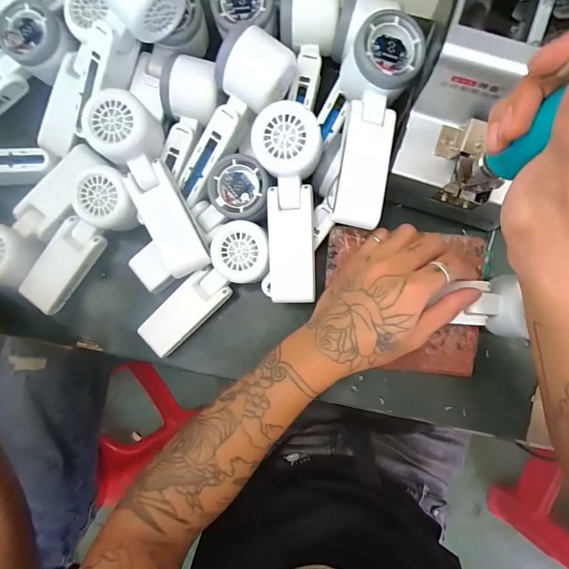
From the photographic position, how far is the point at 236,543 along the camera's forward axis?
397 millimetres

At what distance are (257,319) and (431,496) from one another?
1.195 feet

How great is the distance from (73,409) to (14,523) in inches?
7.41

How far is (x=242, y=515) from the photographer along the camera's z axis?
1.355 feet

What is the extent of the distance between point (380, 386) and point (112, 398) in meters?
0.883

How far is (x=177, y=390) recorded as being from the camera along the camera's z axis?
1102mm

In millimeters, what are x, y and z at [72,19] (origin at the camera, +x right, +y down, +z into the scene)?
(-203, -251, 375)

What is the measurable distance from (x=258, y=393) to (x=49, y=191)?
0.298 metres

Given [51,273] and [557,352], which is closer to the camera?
[557,352]

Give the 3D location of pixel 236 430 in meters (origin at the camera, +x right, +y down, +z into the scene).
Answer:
(-0.041, 0.126, 0.312)

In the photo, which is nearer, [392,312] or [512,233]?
[512,233]

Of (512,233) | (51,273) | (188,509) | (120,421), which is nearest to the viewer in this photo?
(512,233)

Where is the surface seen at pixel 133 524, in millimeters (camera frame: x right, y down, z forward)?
(-128, 205, 307)

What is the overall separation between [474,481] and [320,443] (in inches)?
33.26

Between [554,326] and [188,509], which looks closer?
[554,326]

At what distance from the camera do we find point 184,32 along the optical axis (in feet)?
1.214

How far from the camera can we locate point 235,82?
0.339 meters

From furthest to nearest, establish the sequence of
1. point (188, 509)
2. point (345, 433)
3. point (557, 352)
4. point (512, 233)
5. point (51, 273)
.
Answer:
point (345, 433) → point (51, 273) → point (188, 509) → point (557, 352) → point (512, 233)

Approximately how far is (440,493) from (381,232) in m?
0.416

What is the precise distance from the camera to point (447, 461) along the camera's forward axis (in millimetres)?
519

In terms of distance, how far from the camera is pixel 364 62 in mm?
307

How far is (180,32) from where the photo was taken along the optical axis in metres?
0.377

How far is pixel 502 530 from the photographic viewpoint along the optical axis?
1085mm
